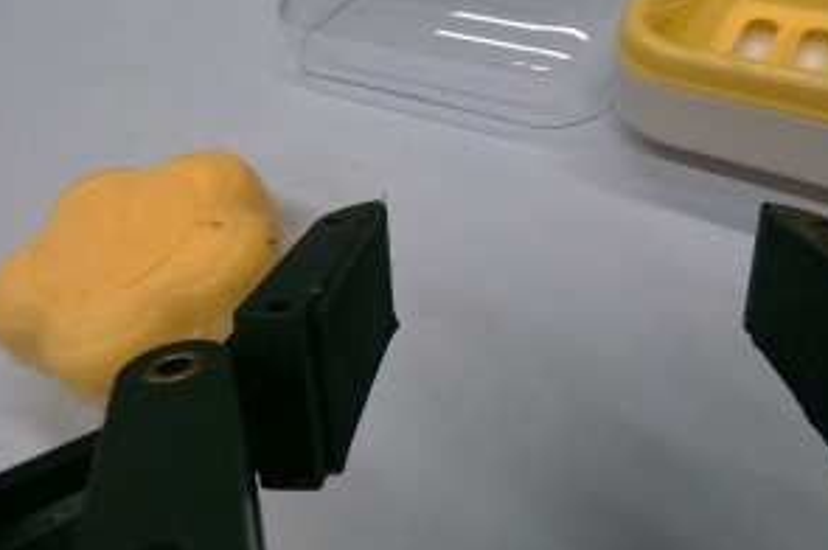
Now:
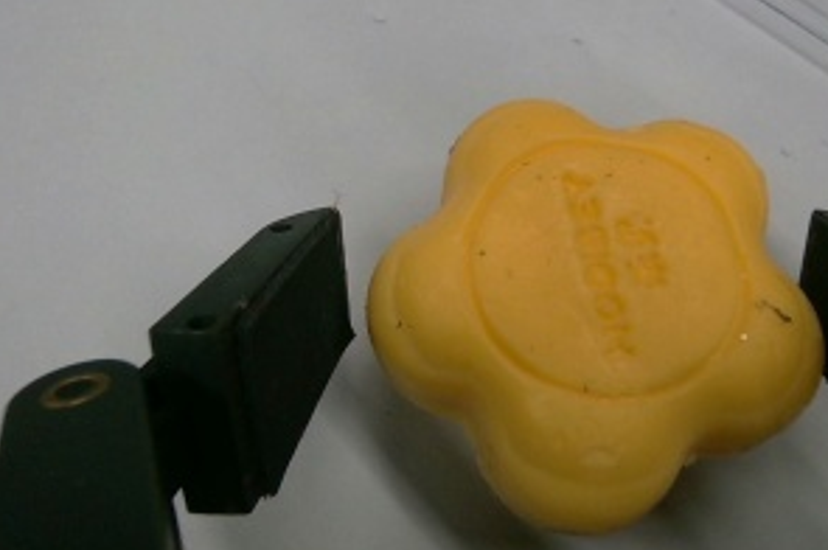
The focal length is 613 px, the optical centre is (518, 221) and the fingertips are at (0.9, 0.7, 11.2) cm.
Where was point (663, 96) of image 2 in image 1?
[269, 160]
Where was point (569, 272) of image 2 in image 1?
[91, 243]
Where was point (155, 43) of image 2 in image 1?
out of view
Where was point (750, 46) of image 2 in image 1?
[334, 111]
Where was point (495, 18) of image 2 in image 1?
[159, 149]
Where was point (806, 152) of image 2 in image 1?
[368, 160]
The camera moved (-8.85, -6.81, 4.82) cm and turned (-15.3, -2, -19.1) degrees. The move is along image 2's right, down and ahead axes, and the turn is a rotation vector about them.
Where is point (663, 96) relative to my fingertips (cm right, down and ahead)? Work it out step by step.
Same point in image 1: (269, 160)
Lens distortion: small
Corrected for the turn = (269, 160) rotated by (15.3, 2, 19.1) degrees = (338, -92)
Disparity in x = 338 - 663 = -325 px
Pixels from centre = 338 - 518 = -180 px
Depth = (focal length * move right - pixels from centre * move ahead) / disparity = (613 * (-8.85) - (-180) * 4.82) / (-325) = (-5425.05 - (-867.6)) / (-325) = -4557.45 / (-325) = 14.0 cm
Right of the camera = (x - centre x) * depth / focal length = (663 - 518) * 14.0 / 613 = 3.3 cm
Down from the camera = (y - centre y) * depth / focal length = (96 - 221) * 14.0 / 613 = -2.9 cm
From the fingertips = (right, down, depth) - fingertips = (3.3, -2.9, 14.0) - (0.9, 0.7, 11.2) = (2.4, -3.6, 2.8) cm
Between the fingers? no
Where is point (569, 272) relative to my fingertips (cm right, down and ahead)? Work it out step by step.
Same point in image 1: (91, 243)
Lens distortion: small
Corrected for the turn = (91, 243) rotated by (15.3, 2, 19.1) degrees = (143, -64)
Disparity in x = 143 - 569 = -426 px
Pixels from centre = 143 - 518 = -375 px
Depth = (focal length * move right - pixels from centre * move ahead) / disparity = (613 * (-8.85) - (-375) * 4.82) / (-426) = (-5425.05 - (-1807.5)) / (-426) = -3617.55 / (-426) = 8.5 cm
Right of the camera = (x - centre x) * depth / focal length = (569 - 518) * 8.5 / 613 = 0.7 cm
Down from the camera = (y - centre y) * depth / focal length = (272 - 221) * 8.5 / 613 = 0.7 cm
From the fingertips = (right, down, depth) - fingertips = (0.7, 0.7, 8.5) - (0.9, 0.7, 11.2) = (-0.2, 0.0, -2.7) cm
Between the fingers? maybe
